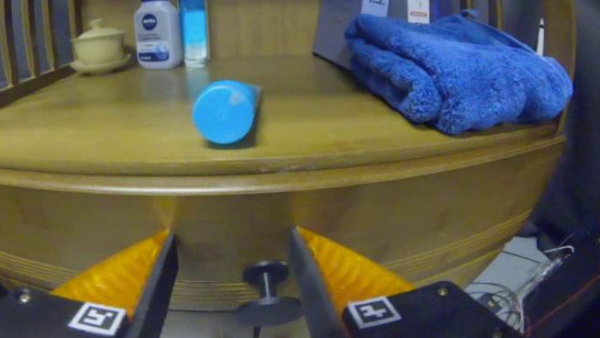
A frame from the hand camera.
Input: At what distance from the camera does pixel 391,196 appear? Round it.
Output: Approximately 6 inches.
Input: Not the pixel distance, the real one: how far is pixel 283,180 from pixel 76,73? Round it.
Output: Just about 15 inches.
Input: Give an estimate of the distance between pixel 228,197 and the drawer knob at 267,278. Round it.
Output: Straight line: 2 inches.
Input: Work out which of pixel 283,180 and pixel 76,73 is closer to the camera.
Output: It looks like pixel 283,180 is nearer.
